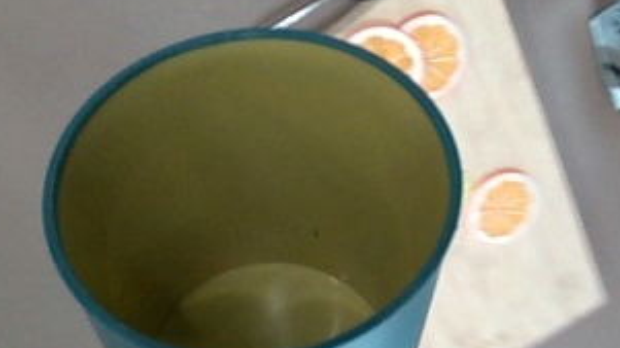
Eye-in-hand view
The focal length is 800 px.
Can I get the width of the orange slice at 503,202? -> 55 mm
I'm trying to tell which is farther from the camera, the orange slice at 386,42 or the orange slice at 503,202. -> the orange slice at 503,202
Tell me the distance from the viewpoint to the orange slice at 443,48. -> 514 mm
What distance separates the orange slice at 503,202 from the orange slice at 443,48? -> 135 mm
